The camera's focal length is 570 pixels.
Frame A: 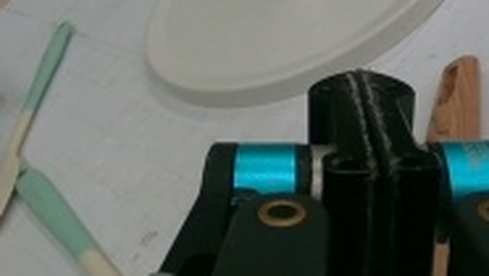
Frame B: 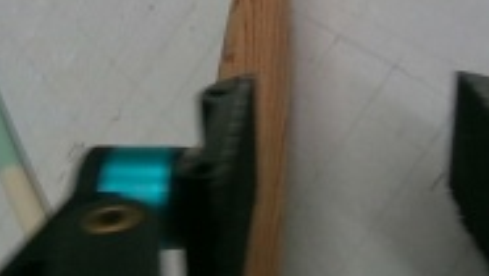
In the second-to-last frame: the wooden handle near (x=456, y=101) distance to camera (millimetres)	200
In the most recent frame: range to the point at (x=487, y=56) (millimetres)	121
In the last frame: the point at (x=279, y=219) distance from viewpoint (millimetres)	136
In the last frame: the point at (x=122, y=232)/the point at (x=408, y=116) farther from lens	point at (x=408, y=116)
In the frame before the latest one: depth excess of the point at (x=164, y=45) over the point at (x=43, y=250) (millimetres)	53
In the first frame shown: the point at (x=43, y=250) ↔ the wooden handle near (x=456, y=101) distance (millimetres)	210
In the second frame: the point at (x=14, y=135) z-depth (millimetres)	228
